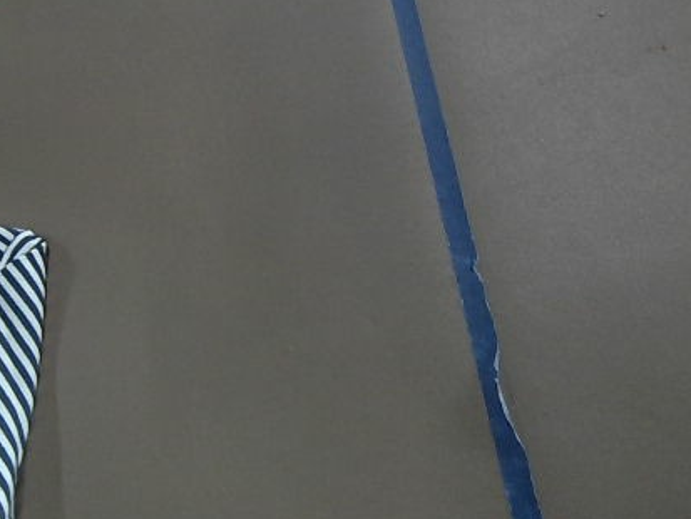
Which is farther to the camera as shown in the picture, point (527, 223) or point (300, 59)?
point (300, 59)

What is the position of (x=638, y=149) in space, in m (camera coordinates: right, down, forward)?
(0.112, -0.042, 0.298)

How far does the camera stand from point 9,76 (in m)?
0.40

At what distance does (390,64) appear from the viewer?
1.117 feet

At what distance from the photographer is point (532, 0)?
0.33 meters

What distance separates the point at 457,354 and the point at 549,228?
0.06 m

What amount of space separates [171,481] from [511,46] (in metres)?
0.23

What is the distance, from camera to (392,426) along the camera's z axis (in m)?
0.29

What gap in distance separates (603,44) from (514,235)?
8.8cm

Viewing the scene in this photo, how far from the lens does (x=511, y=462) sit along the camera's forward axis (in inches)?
10.91

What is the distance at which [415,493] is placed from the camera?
0.929 feet

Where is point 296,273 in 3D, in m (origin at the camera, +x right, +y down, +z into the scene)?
(-0.020, 0.006, 0.323)

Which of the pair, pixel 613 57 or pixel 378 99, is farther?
pixel 378 99

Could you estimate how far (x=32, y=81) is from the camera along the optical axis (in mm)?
398

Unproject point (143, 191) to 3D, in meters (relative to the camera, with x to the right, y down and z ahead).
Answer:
(-0.094, -0.032, 0.357)

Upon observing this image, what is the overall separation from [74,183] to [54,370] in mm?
91

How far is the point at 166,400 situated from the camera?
0.32m

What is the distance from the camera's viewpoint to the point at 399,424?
29.2cm

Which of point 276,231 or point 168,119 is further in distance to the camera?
point 168,119

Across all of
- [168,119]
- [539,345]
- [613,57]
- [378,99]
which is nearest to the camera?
[539,345]

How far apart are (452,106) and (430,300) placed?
8.4 centimetres

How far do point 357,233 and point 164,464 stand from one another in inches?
4.84

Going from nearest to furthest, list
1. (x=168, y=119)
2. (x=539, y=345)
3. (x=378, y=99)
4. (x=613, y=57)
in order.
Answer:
(x=539, y=345), (x=613, y=57), (x=378, y=99), (x=168, y=119)
